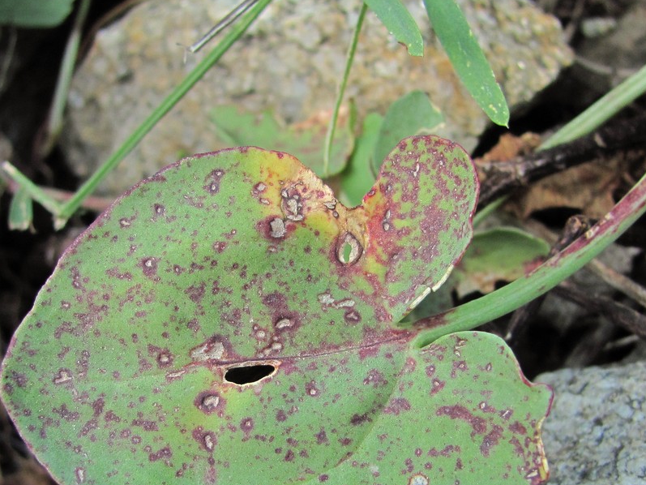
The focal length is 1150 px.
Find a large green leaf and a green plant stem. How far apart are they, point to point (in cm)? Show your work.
Large green leaf: at (312, 358), depth ~ 8.6 cm
Green plant stem: at (630, 199), depth ~ 8.6 cm
Offset in the image plane ~ 2.6 cm
Depth offset = 8.6 - 8.6 = 0.0 cm
Total distance = sqrt(offset in the image plane**2 + depth offset**2) = sqrt(2.6**2 + 0.0**2) = 2.6 cm
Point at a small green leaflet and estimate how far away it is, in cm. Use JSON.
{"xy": [464, 49], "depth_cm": 8.8}
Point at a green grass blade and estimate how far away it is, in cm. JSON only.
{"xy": [164, 107], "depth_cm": 9.7}
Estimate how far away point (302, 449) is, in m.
0.084
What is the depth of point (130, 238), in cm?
8.4
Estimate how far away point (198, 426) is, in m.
0.084
